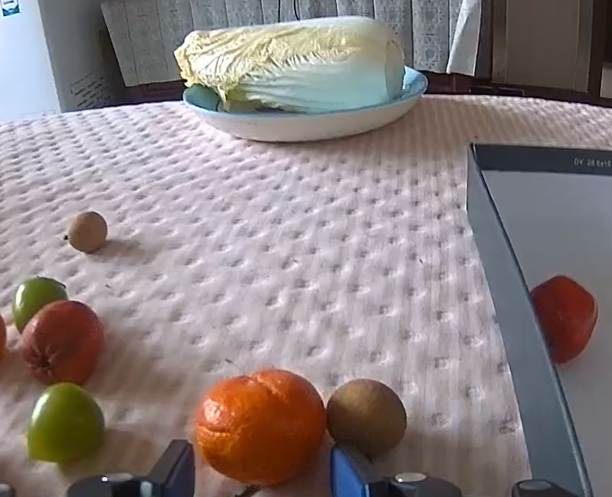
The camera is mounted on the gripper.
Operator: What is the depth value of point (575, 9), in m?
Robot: approximately 1.823 metres
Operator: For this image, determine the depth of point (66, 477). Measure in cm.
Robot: approximately 17.0 centimetres
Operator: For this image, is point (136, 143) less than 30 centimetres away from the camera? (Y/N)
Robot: N
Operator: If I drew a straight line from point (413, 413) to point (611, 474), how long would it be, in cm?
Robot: approximately 7.4 centimetres
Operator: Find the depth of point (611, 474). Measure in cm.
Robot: approximately 15.4 centimetres
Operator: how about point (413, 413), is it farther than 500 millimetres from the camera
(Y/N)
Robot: N
